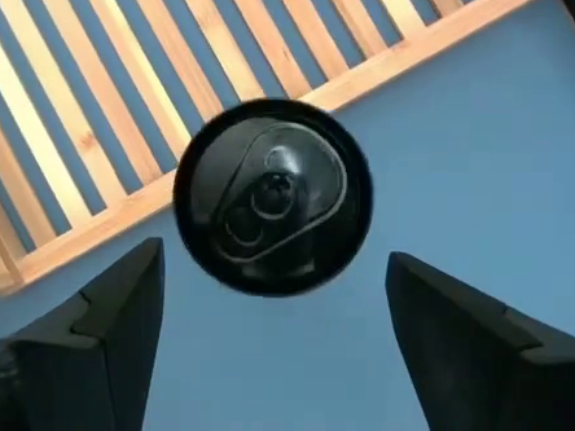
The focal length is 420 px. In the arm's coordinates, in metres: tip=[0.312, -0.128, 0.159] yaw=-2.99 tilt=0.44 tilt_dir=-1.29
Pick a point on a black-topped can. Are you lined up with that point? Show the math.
Black-topped can: pixel (273, 198)
Spot straight below the gripper: (289, 268)
Gap right in the image ≈ -0.004 m
Gap up in the image ≈ 0.020 m
Image right, in the arm's axes = (cos(yaw), sin(yaw)) = (cos(-2.99), sin(-2.99)) = (-0.989, -0.151)
Image up, in the arm's axes = (-sin(yaw), cos(yaw)) = (0.151, -0.989)
Move = gap right × image right + gap up × image up = -0.004 × (-0.989, -0.151) + 0.020 × (0.151, -0.989) = (0.007, -0.019) m
New position = tip + move = (0.312, -0.128) + (0.007, -0.019) = (0.319, -0.147) m
Distance to move = √(0.007² + (-0.019)²) = 0.02025 m
Lined up (within 0.02 m)? 0.02025 ≥ 0.02, so no
